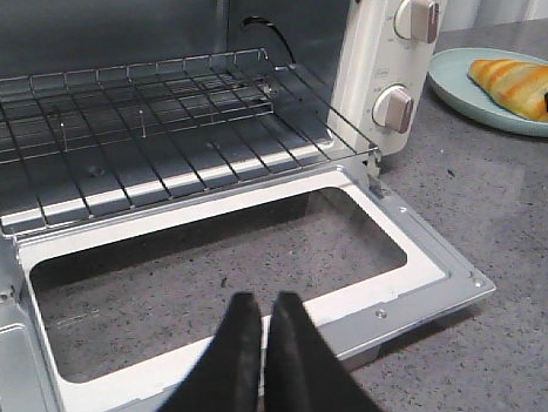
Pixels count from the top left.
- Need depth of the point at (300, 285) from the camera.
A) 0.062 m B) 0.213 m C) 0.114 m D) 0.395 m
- D) 0.395 m
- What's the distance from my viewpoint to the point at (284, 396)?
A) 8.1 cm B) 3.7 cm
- A) 8.1 cm
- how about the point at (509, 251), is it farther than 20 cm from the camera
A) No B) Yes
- B) Yes
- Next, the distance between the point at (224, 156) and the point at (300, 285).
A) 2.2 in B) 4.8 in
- B) 4.8 in
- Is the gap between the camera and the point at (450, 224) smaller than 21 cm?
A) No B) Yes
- A) No
